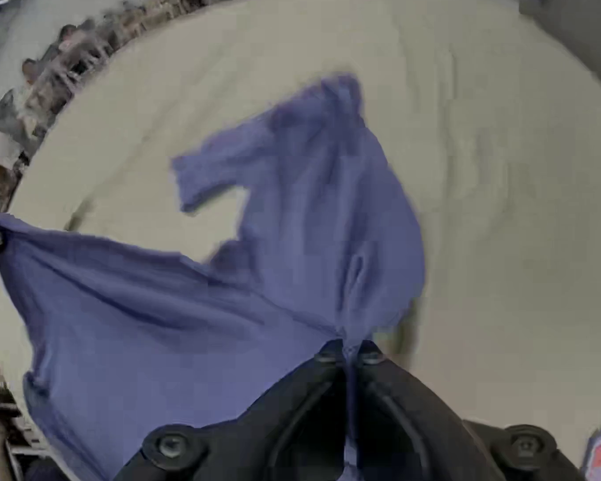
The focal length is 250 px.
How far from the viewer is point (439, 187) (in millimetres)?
207

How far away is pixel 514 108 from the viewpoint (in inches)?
8.64

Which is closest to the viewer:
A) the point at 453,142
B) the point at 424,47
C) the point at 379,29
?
the point at 453,142

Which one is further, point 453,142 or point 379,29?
point 379,29

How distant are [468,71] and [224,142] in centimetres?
36.5

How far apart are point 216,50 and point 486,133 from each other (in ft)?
1.792

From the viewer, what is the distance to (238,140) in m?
0.273

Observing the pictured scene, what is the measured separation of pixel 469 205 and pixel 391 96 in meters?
0.164

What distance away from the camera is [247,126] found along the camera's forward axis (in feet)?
0.922

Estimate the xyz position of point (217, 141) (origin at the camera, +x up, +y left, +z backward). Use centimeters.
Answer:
(11.6, 10.3, -28.0)

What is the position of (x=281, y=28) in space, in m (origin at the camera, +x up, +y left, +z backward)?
(0.457, 0.066, -0.423)

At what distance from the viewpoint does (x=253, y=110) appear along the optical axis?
0.964ft

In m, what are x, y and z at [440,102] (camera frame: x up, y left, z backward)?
(0.170, -0.162, -0.240)

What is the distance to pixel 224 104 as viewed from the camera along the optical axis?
31.7 centimetres

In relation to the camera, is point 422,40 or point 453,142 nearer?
point 453,142

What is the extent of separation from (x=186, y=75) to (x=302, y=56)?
0.248 metres

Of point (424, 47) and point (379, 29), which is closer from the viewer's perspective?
point (424, 47)

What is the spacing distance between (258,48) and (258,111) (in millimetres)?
225

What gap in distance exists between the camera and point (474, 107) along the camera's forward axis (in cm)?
22.9

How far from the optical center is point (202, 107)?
1.080ft

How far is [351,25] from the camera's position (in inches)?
14.81

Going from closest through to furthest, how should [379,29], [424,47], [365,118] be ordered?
[365,118]
[424,47]
[379,29]

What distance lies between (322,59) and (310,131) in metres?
0.161
